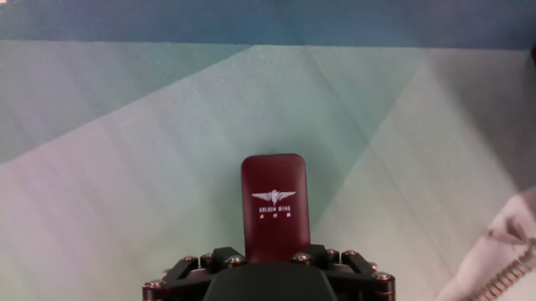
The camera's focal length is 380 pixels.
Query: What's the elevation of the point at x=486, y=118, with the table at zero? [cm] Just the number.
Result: 0.0
